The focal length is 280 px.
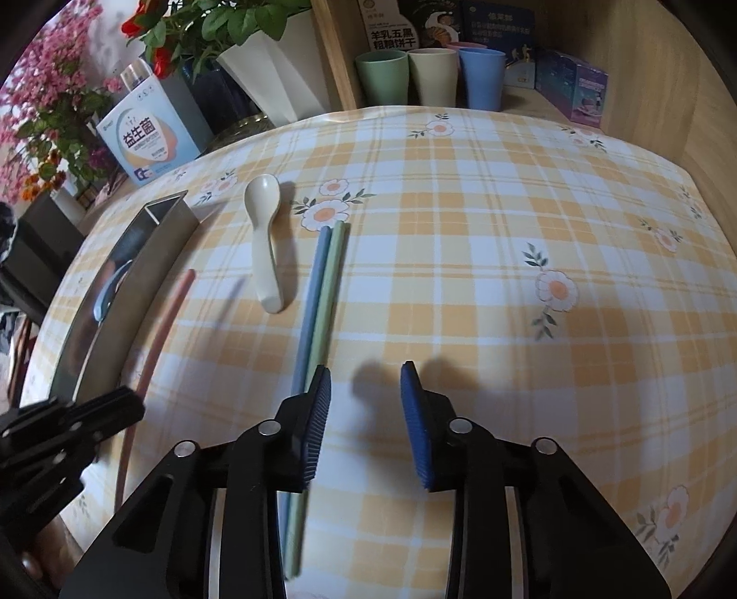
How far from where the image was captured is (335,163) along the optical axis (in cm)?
26.2

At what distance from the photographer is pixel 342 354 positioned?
0.499 feet

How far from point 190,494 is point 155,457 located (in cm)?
14.1

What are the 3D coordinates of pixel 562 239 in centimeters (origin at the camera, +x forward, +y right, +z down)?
(16.3, 14.1, -4.7)

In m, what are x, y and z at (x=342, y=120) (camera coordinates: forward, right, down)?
(0.299, -0.027, -0.229)

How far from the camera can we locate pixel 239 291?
0.193 metres

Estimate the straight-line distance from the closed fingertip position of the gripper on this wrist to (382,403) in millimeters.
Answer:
15

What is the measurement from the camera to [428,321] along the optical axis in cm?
15.3

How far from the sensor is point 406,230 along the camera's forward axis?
0.630 ft

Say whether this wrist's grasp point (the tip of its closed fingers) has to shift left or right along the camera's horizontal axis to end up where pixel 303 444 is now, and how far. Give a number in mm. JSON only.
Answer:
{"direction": "left", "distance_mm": 18}

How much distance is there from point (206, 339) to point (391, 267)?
0.136m

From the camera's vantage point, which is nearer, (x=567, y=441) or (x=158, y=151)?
(x=567, y=441)

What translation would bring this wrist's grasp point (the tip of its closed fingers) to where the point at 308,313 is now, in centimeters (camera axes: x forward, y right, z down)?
(3.8, -3.4, -3.2)

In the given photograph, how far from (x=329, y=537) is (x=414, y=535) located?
0.132 ft

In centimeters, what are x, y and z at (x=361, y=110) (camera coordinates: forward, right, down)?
(30.2, -0.3, -24.8)

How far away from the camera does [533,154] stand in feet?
0.725

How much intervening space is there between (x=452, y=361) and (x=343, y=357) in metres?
0.057

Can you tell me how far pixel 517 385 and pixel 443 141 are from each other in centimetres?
24.8

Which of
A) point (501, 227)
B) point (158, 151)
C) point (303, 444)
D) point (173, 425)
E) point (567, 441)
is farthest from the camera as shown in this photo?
point (158, 151)

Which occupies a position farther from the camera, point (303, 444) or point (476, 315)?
point (476, 315)

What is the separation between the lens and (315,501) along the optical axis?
113 mm

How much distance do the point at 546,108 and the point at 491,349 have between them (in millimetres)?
493

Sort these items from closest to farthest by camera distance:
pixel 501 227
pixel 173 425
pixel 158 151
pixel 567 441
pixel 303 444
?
pixel 303 444, pixel 567 441, pixel 173 425, pixel 501 227, pixel 158 151

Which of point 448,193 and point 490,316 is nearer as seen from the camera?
point 490,316

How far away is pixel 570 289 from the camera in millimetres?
143

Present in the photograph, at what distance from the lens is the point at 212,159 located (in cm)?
36.7

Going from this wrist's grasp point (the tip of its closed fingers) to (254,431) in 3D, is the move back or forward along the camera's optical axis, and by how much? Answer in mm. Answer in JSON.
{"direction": "back", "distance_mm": 55}
